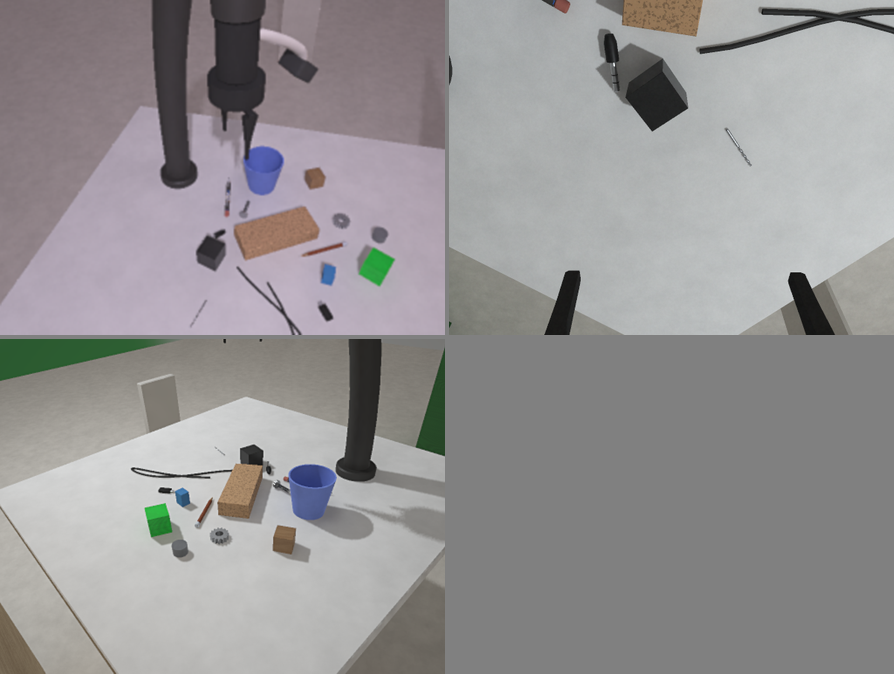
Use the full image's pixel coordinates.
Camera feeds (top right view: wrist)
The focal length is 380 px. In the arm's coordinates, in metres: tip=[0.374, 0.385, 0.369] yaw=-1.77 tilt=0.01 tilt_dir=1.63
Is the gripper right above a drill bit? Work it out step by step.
Drill bit: pixel (737, 145)
Spot straight below the gripper: (671, 42)
Gap right in the image ≈ 0.078 m
Gap up in the image ≈ -0.107 m
Image right, in the arm's axes = (cos(yaw), sin(yaw)) = (cos(-1.77), sin(-1.77)) = (-0.198, -0.980)
Image up, in the arm's axes = (-sin(yaw), cos(yaw)) = (0.980, -0.198)
Move = gap right × image right + gap up × image up = 0.078 × (-0.198, -0.980) + (-0.107) × (0.980, -0.198) = (-0.120, -0.055) m
Goal = tip + move = (0.374, 0.385) + (-0.120, -0.055) = (0.254, 0.330) m
Length of the move = √((-0.120)² + (-0.055)²) = 0.132 m
Lined up (within 0.02 m)? 0.132 ≥ 0.02, so no
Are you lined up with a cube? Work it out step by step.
Cube: pixel (656, 95)
Spot straight below the gripper: (671, 42)
Gap right in the image ≈ -0.013 m
Gap up in the image ≈ -0.037 m
Image right, in the arm's axes = (cos(yaw), sin(yaw)) = (cos(-1.77), sin(-1.77)) = (-0.198, -0.980)
Image up, in the arm's axes = (-sin(yaw), cos(yaw)) = (0.980, -0.198)
Move = gap right × image right + gap up × image up = -0.013 × (-0.198, -0.980) + (-0.037) × (0.980, -0.198) = (-0.034, 0.020) m
Goal = tip + move = (0.374, 0.385) + (-0.034, 0.020) = (0.340, 0.405) m
Length of the move = √((-0.034)² + 0.020²) = 0.039 m
Lined up (within 0.02 m)? 0.039 ≥ 0.02, so no
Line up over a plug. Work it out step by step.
Plug: pixel (612, 58)
Spot straight below the gripper: (671, 42)
Gap right in the image ≈ -0.056 m
Gap up in the image ≈ -0.012 m
Image right, in the arm's axes = (cos(yaw), sin(yaw)) = (cos(-1.77), sin(-1.77)) = (-0.198, -0.980)
Image up, in the arm's axes = (-sin(yaw), cos(yaw)) = (0.980, -0.198)
Move = gap right × image right + gap up × image up = -0.056 × (-0.198, -0.980) + (-0.012) × (0.980, -0.198) = (-0.001, 0.057) m
Goal = tip + move = (0.374, 0.385) + (-0.001, 0.057) = (0.373, 0.442) m
Length of the move = √((-0.001)² + 0.057²) = 0.057 m
Already lined up (within 0.02 m)? 0.057 ≥ 0.02, so no
